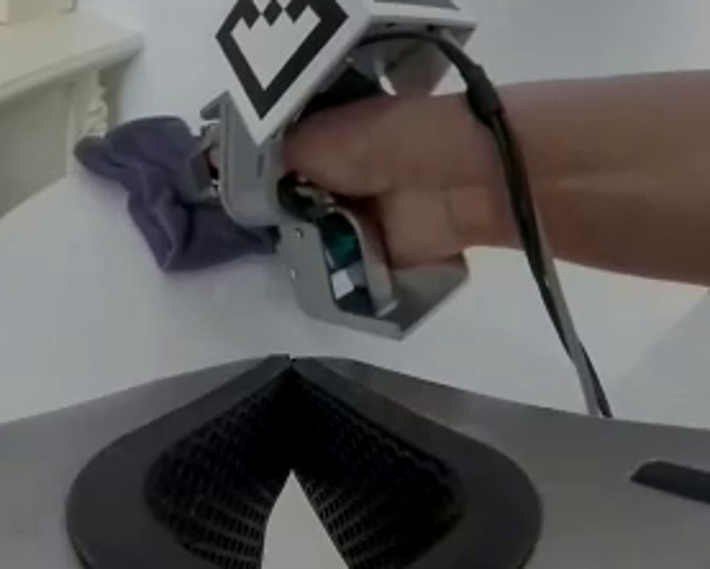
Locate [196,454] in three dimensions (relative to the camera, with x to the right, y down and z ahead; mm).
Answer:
(-30, 35, 74)

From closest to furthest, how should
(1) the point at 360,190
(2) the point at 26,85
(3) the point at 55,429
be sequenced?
(3) the point at 55,429, (1) the point at 360,190, (2) the point at 26,85

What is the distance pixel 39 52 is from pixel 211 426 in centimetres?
45.3

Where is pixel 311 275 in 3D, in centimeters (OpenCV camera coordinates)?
(-2.0, -0.4, 17.8)

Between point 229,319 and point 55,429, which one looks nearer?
point 55,429

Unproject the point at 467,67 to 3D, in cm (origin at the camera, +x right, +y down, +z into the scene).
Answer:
(4.0, -6.9, 11.5)

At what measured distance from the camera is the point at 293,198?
0.155 m

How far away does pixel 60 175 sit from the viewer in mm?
416

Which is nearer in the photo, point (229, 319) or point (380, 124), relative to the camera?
point (380, 124)

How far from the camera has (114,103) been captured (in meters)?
0.487

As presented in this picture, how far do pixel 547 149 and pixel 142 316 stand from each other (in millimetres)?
195

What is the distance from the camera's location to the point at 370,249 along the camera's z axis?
6.56 inches

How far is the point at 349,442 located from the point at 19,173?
46.8 centimetres

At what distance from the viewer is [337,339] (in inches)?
9.48

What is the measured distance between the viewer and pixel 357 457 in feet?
0.299

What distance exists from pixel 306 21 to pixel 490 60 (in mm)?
453

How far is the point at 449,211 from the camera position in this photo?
0.146 meters

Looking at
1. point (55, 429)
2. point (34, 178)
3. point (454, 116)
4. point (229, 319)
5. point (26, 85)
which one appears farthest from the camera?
point (34, 178)

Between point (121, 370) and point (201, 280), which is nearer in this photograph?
point (121, 370)

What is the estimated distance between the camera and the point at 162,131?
0.226m

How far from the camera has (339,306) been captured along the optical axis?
6.91 inches

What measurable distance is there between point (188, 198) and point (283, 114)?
0.403ft

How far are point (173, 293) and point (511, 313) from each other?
268 millimetres
